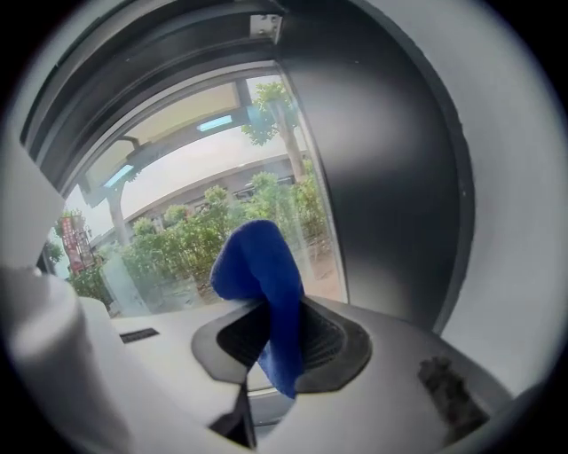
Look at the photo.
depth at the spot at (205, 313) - 65 mm
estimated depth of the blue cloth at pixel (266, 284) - 91 mm
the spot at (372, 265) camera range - 109 mm
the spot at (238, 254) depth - 100 mm
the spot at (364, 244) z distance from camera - 112 mm
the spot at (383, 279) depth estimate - 99 mm
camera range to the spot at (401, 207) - 70 mm
